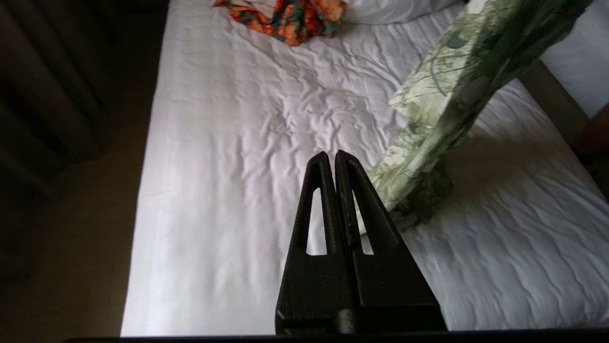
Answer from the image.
Q: distance from the point at (228, 85) to the point at (151, 267)? I need it in inches. Reply in plain English.
A: The point at (228, 85) and the point at (151, 267) sit about 21.1 in from each other.
Q: distance from the point at (87, 318) to the point at (167, 237)? I need it in inches. Reply in plain English.
A: The point at (87, 318) and the point at (167, 237) sit about 29.1 in from each other.
Q: distance from the point at (329, 46) to the point at (111, 102)? I need it in inches. Reply in plain English.
A: The point at (329, 46) and the point at (111, 102) sit about 47.0 in from each other.
Q: Can you tell me whether the point at (217, 219) or the point at (111, 102) is closer to the camera? Reply in plain English.
A: Comparing the point at (217, 219) with the point at (111, 102), the nearer to the camera is the point at (217, 219).
